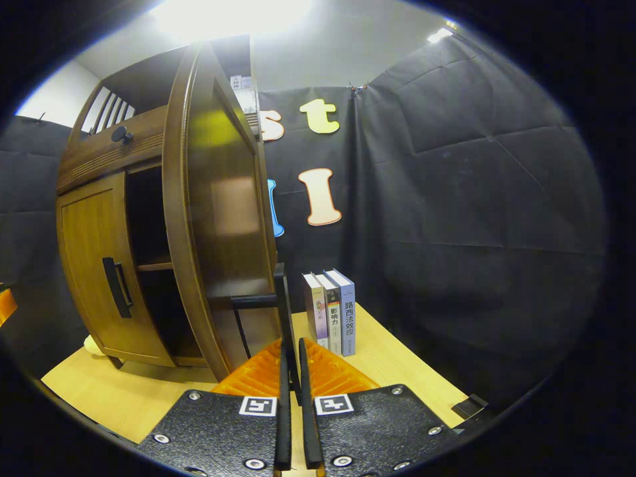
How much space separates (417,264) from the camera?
73.1cm

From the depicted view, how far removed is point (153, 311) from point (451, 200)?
87.9 cm

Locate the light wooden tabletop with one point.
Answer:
(128, 391)

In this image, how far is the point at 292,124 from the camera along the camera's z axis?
3.522 ft

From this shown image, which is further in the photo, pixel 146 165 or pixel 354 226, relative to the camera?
pixel 354 226

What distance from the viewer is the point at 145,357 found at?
314 millimetres

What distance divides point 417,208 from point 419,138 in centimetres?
30.6

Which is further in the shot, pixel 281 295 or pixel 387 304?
pixel 387 304

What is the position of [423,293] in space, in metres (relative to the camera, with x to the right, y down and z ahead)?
(0.393, 0.225, 0.698)

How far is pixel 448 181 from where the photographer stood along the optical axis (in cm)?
58.2

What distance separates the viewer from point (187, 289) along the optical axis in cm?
9.2

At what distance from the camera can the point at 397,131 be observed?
2.501ft

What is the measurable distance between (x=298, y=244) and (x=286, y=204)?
9.79 inches

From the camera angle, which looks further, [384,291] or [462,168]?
[384,291]

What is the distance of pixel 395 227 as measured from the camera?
0.840 m

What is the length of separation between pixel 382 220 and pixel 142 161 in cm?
89.1

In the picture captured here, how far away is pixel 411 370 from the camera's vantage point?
16.59 inches

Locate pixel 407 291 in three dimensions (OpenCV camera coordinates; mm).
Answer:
(360, 232, 777)
